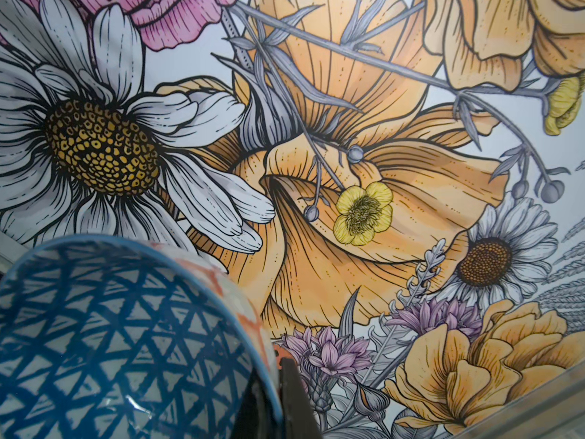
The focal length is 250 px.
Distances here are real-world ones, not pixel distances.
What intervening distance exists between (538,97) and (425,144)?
0.308ft

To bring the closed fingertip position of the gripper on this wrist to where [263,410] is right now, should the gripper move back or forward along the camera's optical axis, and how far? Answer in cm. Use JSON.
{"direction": "back", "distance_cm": 2.6}

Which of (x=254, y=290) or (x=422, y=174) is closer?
(x=422, y=174)

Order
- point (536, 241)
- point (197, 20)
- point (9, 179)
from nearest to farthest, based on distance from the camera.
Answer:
1. point (197, 20)
2. point (9, 179)
3. point (536, 241)

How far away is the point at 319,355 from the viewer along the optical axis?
0.301 meters

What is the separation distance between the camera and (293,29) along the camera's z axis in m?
0.204

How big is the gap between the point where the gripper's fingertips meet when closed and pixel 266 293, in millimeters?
184

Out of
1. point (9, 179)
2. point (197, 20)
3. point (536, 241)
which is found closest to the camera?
point (197, 20)

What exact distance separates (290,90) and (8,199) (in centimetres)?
29.5

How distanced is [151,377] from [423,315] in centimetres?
28.3

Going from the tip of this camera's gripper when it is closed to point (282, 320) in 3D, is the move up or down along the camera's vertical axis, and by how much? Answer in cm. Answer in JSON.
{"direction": "down", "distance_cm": 5.7}

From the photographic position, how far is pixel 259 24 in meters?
0.202

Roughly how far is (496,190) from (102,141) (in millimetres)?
373

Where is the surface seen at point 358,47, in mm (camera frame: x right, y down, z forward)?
(52, -130, 211)

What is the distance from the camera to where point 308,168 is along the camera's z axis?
0.771 ft

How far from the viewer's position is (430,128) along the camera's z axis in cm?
23.2

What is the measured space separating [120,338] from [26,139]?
226 millimetres

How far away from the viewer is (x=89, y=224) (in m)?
0.239

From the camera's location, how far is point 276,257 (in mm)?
260

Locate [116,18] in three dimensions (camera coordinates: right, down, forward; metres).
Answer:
(-0.141, -0.150, 0.194)

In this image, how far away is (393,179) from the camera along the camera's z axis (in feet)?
0.796

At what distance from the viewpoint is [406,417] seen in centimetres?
33.9

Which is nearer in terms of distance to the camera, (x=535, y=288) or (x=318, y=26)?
(x=318, y=26)

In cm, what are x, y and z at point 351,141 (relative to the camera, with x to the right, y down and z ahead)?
(5.3, -6.5, 23.1)

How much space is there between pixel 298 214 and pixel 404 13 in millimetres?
171

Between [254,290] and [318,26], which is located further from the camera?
[254,290]

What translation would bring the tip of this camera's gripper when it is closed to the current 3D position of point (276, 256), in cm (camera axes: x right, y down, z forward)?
(-1.0, -1.7, 16.8)
